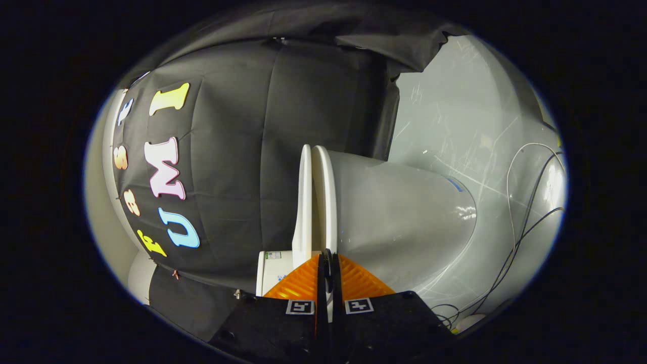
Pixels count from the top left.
Question: What's the depth to pixel [188, 186]?
Answer: ~62.6 cm

Question: Which object lies further away from the lens, pixel [428, 129] or pixel [225, 130]?
Answer: Pixel [225, 130]

Question: Depth reading at pixel [212, 91]?
Answer: ~46.6 cm

Question: Work out how far pixel [363, 144] is from the camera's viewpoint.
Answer: ~73.3 cm

Question: Checking: how far is pixel [235, 177] from my camera right now?
Answer: ~67.0 cm

Question: Can you tell how far pixel [414, 85] is from the camera?
Answer: ~54.9 cm

